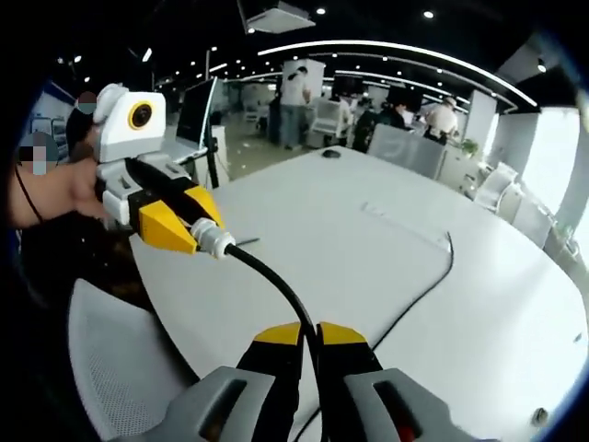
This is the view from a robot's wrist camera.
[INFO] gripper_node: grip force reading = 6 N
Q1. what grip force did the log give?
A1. 6 N

Q2. I'm checking: the surface at column 434, row 213 further than 1200 mm from the camera? Answer yes or no.
A2. No

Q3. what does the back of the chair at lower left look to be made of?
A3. Light-coloured mesh

Q4. In this image, is the gland at column 218, row 241 over 300 mm away from the camera? Answer yes or no.
A4. No

Q5. Given the surface at column 388, row 354 and the surface at column 269, row 306, return the one farther from the camera.
A5. surface at column 269, row 306

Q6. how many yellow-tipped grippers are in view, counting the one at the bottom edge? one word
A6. Two

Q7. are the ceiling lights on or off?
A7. The ceiling lights are on.

